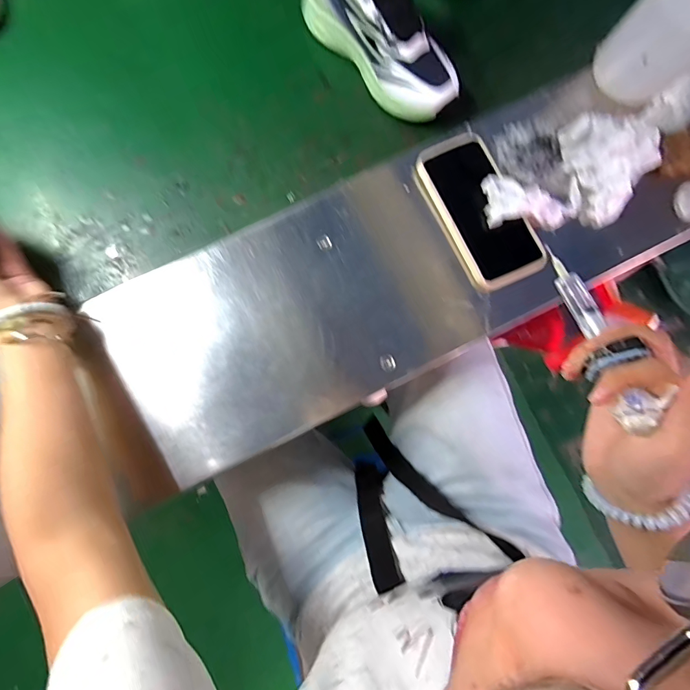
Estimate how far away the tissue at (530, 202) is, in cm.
43.3
